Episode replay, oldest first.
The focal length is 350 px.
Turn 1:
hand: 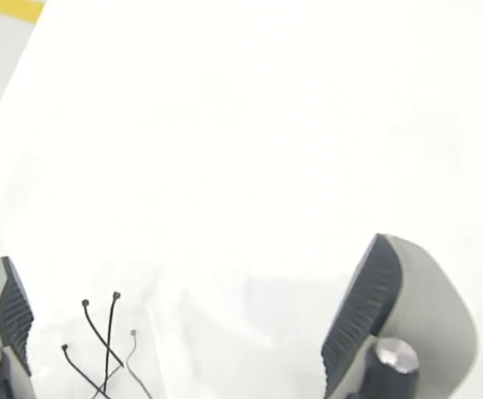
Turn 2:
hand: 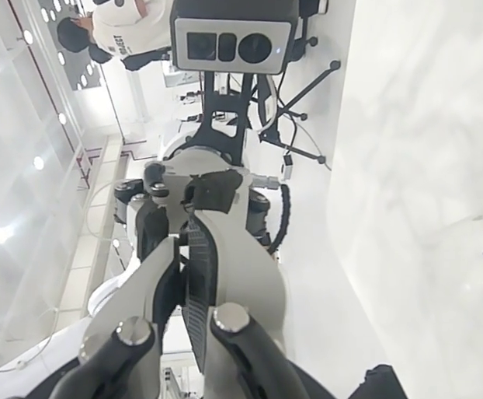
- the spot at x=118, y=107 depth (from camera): 628.0 cm
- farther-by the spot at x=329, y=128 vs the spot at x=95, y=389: 236.3 cm
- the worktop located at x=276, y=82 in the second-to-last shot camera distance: 28.8 cm
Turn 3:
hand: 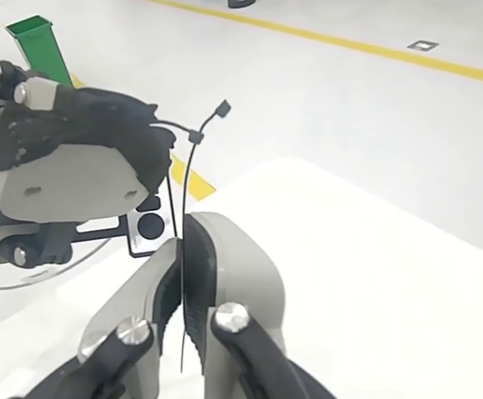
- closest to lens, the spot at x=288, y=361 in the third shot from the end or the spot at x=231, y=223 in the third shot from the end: the spot at x=288, y=361 in the third shot from the end
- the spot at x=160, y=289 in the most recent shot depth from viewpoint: 9.6 cm
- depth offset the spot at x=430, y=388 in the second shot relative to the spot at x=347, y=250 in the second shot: -15.3 cm
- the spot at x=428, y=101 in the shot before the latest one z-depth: 27.1 cm
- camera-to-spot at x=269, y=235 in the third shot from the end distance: 25.5 cm
